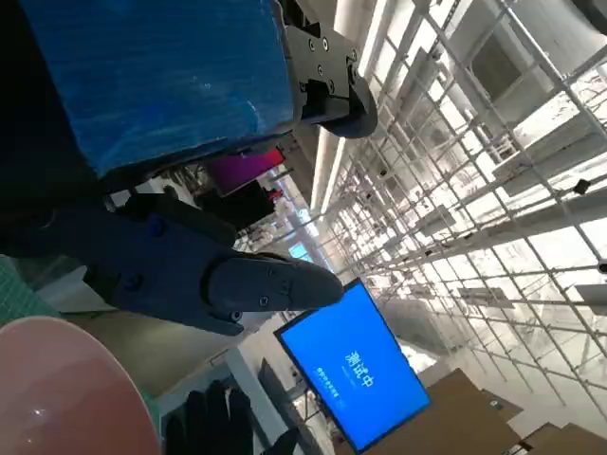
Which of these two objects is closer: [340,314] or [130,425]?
[130,425]

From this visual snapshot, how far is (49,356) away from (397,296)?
5.650m

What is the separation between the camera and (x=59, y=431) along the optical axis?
329 mm

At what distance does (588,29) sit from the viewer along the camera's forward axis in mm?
2047

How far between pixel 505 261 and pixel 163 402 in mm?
3785

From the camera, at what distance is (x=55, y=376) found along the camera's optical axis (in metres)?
0.318

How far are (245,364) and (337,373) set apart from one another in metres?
0.292

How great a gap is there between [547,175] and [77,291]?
124.28 inches

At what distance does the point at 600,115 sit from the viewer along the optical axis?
7.412ft

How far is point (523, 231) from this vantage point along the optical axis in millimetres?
3269

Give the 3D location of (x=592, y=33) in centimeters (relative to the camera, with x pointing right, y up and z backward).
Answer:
(159.9, 108.3, -203.6)

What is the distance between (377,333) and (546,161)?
2432 mm

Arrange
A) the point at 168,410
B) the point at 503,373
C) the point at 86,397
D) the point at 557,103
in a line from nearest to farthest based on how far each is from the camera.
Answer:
the point at 86,397 → the point at 168,410 → the point at 557,103 → the point at 503,373

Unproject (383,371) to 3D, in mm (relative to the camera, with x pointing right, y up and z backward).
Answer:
(255, -443, -1162)

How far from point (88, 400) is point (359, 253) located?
538.1 cm

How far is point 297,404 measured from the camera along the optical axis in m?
1.245

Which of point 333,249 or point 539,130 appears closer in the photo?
point 539,130

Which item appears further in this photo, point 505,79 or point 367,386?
point 505,79

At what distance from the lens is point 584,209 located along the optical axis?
2.628 metres

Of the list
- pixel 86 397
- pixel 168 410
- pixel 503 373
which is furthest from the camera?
pixel 503 373

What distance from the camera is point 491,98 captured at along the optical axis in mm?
2930

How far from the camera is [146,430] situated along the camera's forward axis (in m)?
0.345

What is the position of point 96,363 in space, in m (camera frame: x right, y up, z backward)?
(-0.190, -0.123, -0.340)
